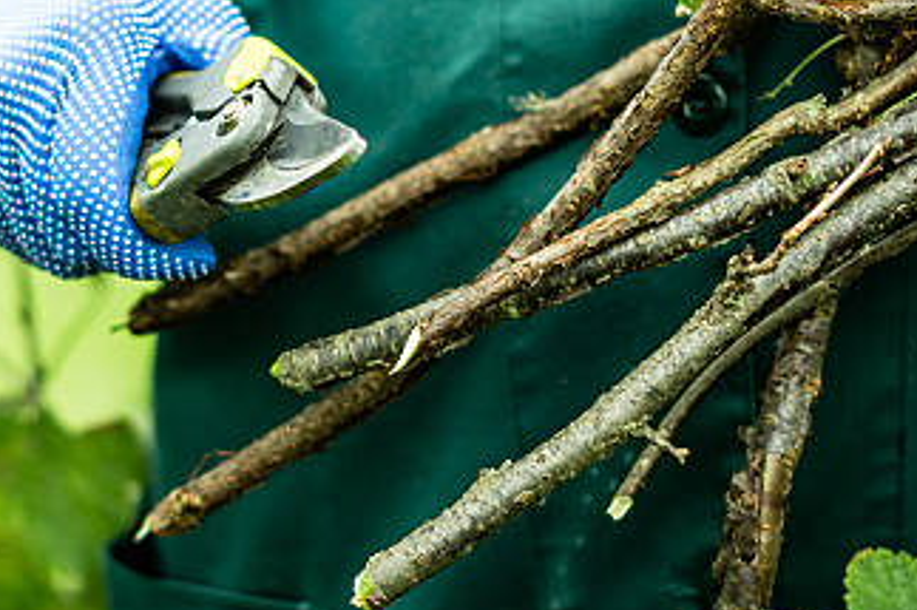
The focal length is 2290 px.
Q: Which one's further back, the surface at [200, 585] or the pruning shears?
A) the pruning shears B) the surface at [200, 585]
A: B
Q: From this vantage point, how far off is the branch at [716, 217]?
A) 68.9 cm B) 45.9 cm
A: A
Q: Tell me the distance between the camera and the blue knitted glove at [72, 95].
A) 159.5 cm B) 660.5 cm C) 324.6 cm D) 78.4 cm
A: D
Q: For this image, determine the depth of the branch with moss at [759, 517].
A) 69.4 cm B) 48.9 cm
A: A
